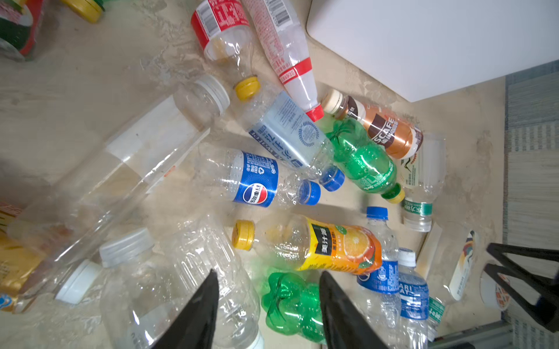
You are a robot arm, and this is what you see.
Along the camera's left-right direction, which way would the orange-labelled bottle at <391, 131> have to move to get closer to the blue-capped bottle at <237, 176>: right or left?
[A] right
[B] left
B
If you average the pixel positions of the yellow cap at <243, 230> and the orange-labelled bottle at <391, 131>, is the result to the right or left of the yellow cap at <243, 230>?
[A] left
[B] right
B
After rotating the image 360 degrees, is the blue-capped bottle at <237, 176> on the left or right of the orange-label bottle at <344, 246>?
[A] right
[B] left
B
From the camera's viewpoint, on which side of the yellow cap at <243, 230> is the orange-label bottle at <344, 246> not located: right or left?
[A] left
[B] right
A
If you moved straight from the lens to each object at the same pace, which trip, to the orange-labelled bottle at <391, 131> or the blue-capped bottle at <237, 176>, would be slower?
[A] the blue-capped bottle
[B] the orange-labelled bottle
B
If y counts upward from the bottom of the image, does min(y of the blue-capped bottle at <237, 176>, y of the orange-label bottle at <344, 246>) equal the y of the blue-capped bottle at <237, 176>?
[A] no
[B] yes
A
